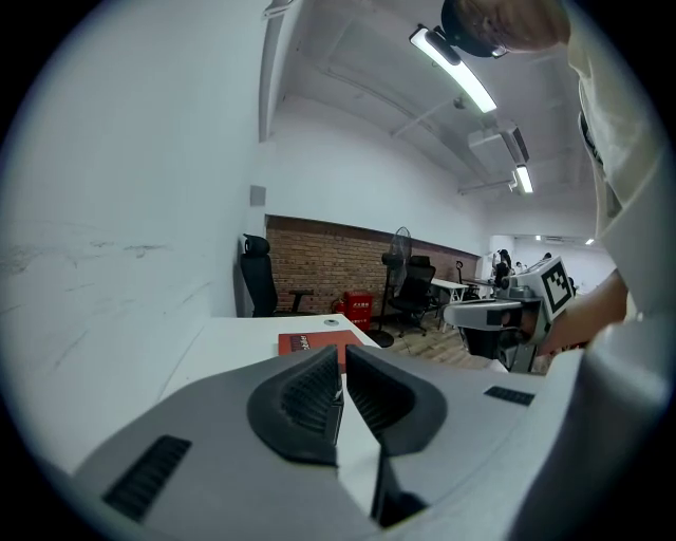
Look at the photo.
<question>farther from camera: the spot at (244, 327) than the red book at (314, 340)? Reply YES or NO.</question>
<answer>YES</answer>
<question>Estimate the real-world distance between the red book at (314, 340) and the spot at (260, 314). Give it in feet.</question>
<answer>roughly 2.7 ft</answer>
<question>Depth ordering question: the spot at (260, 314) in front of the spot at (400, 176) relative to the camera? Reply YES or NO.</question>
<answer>YES</answer>
